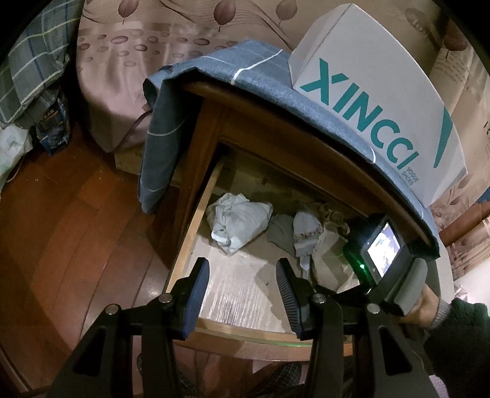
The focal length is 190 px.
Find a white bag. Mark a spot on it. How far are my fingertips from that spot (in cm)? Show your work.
Where the fingertips would meet: at (241, 259), depth ≈ 13.1 cm
White bag: at (235, 220), depth ≈ 26.8 cm
Forward = object depth - fingertip depth = 26.8 - 13.1 = 13.7 cm
Right of the fingertips ≈ -0.9 cm
Down from the fingertips ≈ -2.1 cm
Straight-line distance = √(forward² + right² + down²) = √(13.7² + (-0.9)² + (-2.1)²) = 13.9 cm
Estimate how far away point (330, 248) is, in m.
0.286
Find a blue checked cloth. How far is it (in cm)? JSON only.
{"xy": [256, 66], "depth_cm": 14.1}
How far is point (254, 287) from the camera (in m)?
0.271
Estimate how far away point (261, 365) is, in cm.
40.7
